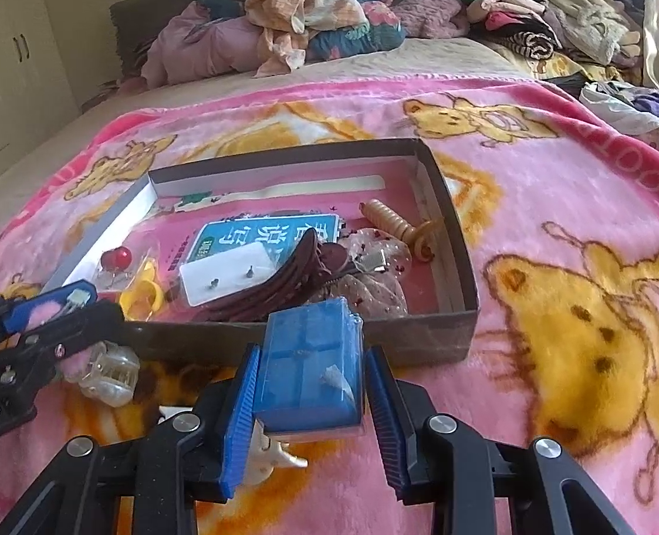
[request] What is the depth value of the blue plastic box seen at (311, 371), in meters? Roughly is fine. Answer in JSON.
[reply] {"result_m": 0.10}
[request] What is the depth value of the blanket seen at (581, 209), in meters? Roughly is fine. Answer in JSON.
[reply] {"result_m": 0.27}
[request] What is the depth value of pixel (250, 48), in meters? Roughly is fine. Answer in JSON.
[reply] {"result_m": 1.06}
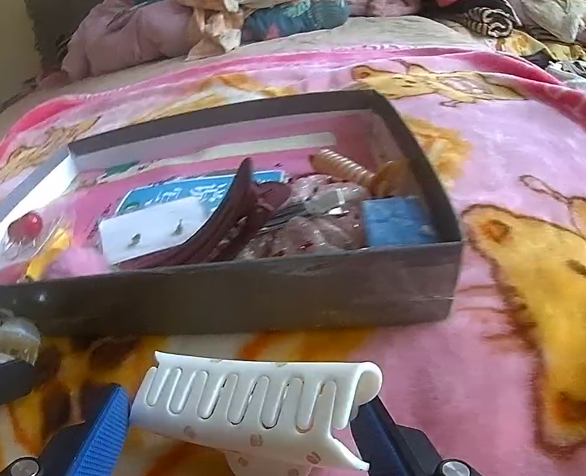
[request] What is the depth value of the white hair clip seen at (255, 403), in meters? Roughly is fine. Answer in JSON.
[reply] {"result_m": 0.10}
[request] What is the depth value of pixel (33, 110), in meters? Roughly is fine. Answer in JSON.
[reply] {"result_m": 0.68}
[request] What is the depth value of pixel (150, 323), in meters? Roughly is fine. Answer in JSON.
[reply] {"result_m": 0.16}
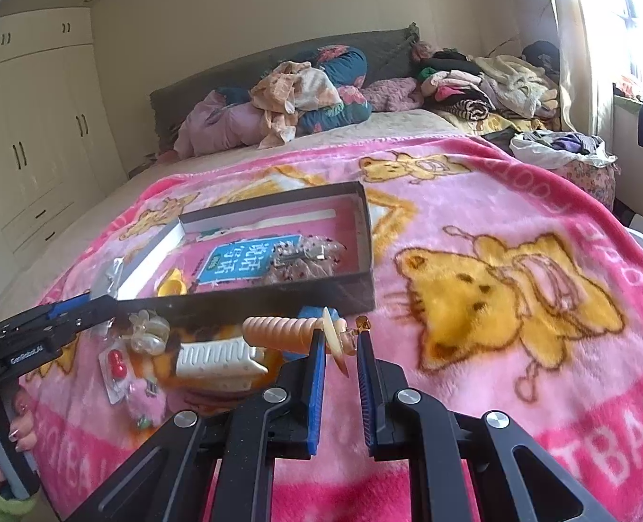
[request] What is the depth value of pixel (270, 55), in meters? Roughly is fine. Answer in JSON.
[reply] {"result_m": 1.75}
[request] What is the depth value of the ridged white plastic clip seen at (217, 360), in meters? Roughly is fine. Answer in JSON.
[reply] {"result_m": 0.19}
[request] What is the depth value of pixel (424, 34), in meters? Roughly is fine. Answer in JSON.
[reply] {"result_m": 1.64}
